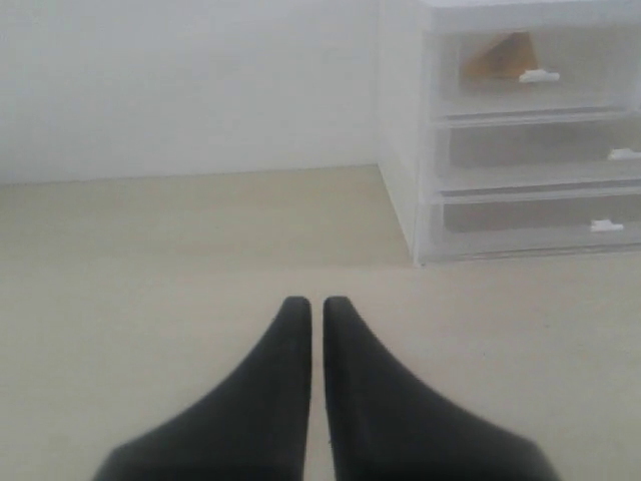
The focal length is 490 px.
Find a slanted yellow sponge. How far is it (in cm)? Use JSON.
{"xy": [498, 55], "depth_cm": 39.3}
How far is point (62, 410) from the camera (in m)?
0.351
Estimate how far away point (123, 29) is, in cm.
58.7
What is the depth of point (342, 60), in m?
0.608
